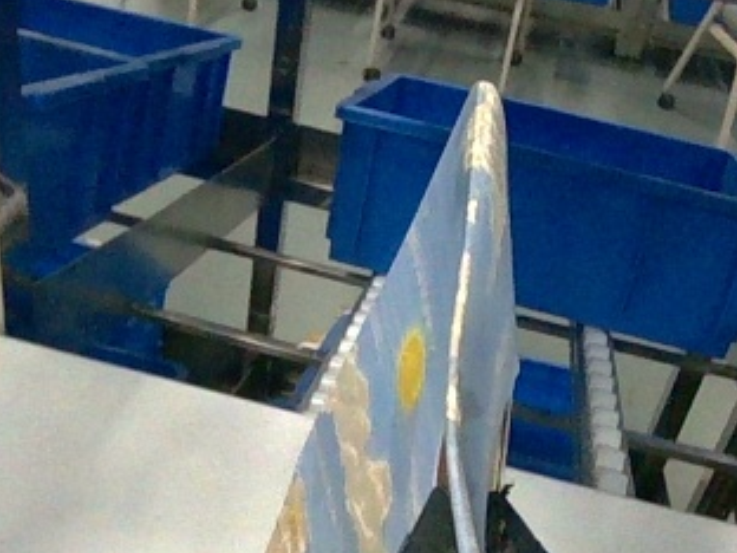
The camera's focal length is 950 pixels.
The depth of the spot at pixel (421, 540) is 84 millimetres.
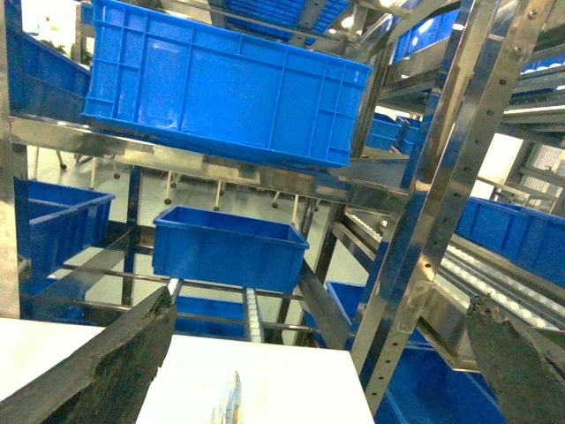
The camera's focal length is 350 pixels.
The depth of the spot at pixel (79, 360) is 70 millimetres.
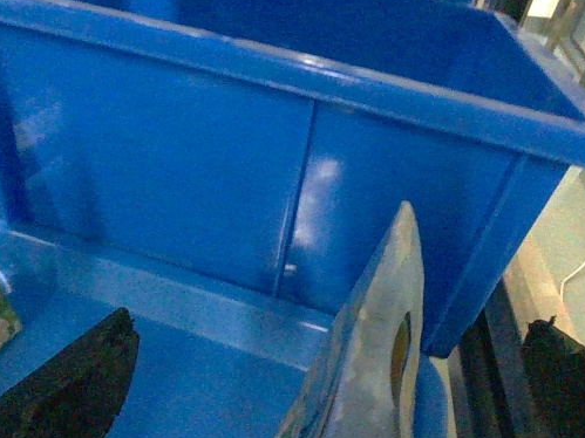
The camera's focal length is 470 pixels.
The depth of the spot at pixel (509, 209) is 227 millimetres.
